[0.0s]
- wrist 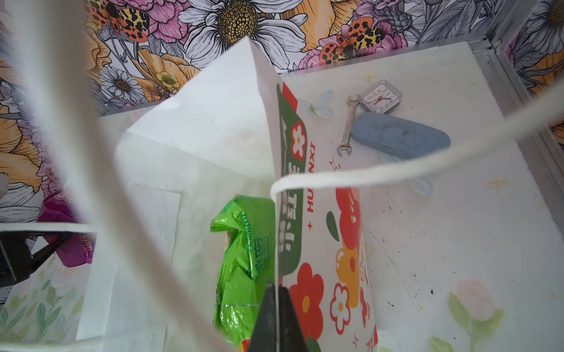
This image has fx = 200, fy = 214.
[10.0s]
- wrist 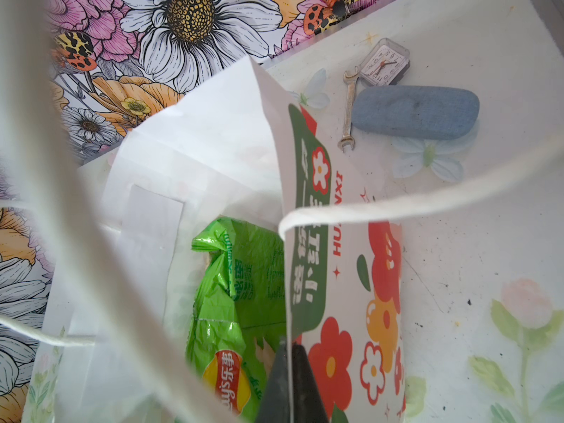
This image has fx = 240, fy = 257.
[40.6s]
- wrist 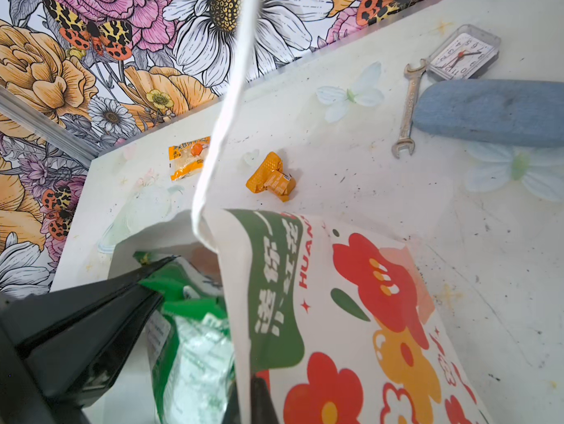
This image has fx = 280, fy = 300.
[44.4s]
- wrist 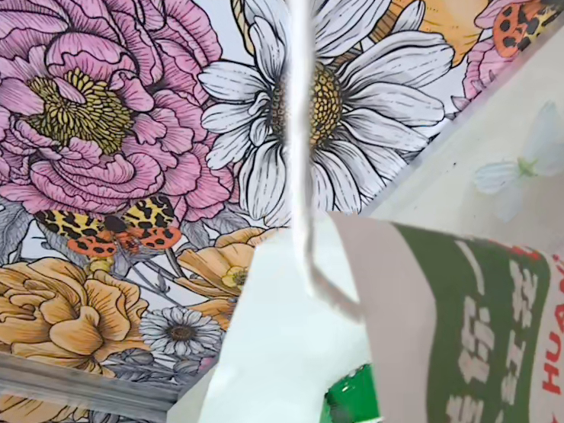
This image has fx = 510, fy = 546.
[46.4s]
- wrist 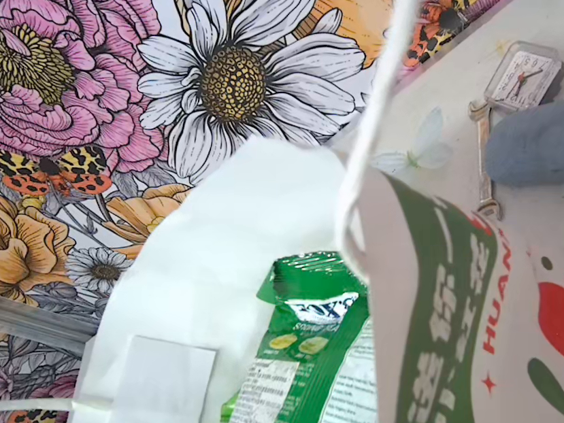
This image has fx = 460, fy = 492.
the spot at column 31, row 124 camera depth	69.0 centimetres
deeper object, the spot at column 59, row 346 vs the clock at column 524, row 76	The spot at column 59, row 346
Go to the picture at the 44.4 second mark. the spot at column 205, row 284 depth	80.9 centimetres
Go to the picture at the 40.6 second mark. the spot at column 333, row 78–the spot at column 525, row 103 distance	26.8 centimetres
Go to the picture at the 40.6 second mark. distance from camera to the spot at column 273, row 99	55.7 centimetres
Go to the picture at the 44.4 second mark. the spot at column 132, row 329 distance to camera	88.3 centimetres
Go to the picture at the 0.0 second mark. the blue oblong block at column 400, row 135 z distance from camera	34.9 centimetres
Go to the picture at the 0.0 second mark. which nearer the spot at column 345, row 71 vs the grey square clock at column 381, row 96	The grey square clock at column 381, row 96
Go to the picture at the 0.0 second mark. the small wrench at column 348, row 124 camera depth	42.5 centimetres
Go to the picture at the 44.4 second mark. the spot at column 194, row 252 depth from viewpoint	76.3 centimetres
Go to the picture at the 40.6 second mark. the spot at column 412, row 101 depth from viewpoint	42.5 centimetres
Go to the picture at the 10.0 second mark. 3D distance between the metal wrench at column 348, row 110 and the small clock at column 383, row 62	7.8 centimetres
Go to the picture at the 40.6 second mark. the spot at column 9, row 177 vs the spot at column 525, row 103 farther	The spot at column 9, row 177
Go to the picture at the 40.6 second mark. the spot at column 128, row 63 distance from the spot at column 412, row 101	56.9 centimetres
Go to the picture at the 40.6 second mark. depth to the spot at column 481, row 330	28.9 centimetres
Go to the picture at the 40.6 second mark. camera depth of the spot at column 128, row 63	59.6 centimetres
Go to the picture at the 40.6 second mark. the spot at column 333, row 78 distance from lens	51.2 centimetres
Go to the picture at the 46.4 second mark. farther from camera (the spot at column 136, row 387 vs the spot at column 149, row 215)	The spot at column 149, row 215
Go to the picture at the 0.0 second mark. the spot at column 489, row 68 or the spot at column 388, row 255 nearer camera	The spot at column 388, row 255
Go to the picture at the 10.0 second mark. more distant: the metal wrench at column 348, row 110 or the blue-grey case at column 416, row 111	The metal wrench
